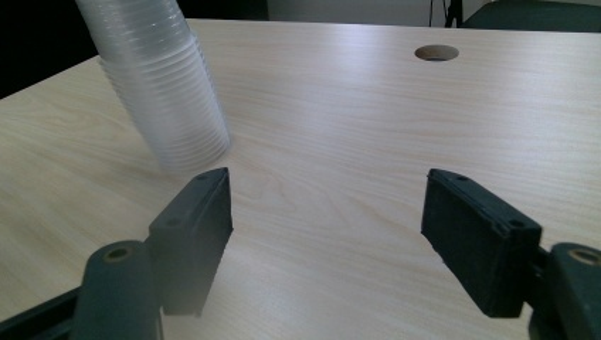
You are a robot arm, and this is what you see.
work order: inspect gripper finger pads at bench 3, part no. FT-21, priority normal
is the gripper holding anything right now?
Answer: no, its jaws are open with nothing between them.
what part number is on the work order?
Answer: FT-21
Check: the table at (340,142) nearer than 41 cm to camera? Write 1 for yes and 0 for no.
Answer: 1
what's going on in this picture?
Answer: a gripper's two dark jaws are open above a light wood-grain table, with clear plastic cups stacked on the left and a round hole in the tabletop near the back.
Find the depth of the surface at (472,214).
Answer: About 7.8 cm
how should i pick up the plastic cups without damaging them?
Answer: grip them gently around the sides, since thin plastic can crush easily.
